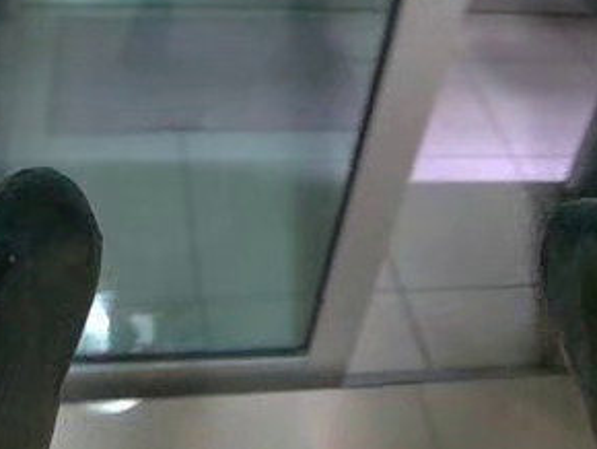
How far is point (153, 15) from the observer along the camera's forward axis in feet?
2.374

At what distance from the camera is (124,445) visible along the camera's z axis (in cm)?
85.9

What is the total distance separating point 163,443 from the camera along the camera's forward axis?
0.863 metres

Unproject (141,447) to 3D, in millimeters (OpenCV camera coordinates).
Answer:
(-160, 222, 859)

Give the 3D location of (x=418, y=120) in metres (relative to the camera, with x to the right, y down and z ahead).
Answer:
(0.102, -0.090, 0.726)

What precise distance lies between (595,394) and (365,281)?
770 millimetres

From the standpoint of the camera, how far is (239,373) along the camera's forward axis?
89.2 centimetres

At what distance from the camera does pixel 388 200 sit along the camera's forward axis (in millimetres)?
794

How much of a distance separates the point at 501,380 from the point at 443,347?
70mm

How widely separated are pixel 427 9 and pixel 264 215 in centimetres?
27.1

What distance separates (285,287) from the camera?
2.897ft

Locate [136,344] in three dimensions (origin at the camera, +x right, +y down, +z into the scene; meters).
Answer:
(-0.171, 0.125, 0.885)

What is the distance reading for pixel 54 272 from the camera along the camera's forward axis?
8.7 cm

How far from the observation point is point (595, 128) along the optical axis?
108.7cm

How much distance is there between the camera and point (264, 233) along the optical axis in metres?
0.829
